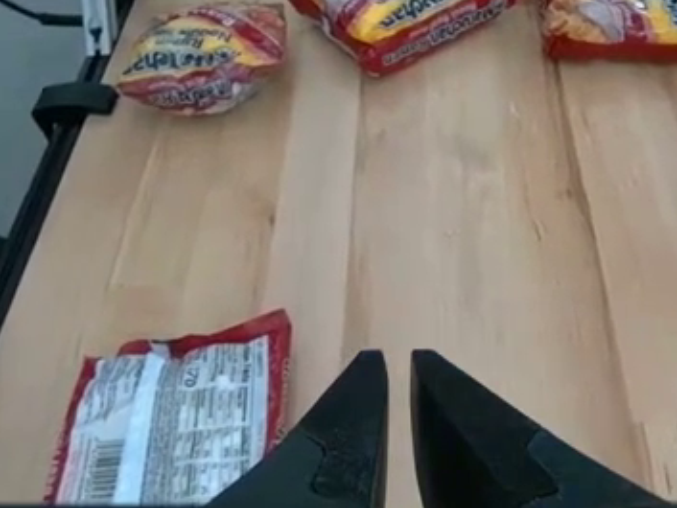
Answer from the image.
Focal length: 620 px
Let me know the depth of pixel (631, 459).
27.9 cm
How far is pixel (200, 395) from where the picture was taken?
28.0 cm
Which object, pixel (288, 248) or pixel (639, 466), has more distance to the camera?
Pixel (288, 248)
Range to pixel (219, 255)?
36.7 cm
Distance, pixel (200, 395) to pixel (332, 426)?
21.8 cm
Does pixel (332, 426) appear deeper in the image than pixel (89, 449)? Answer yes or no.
No
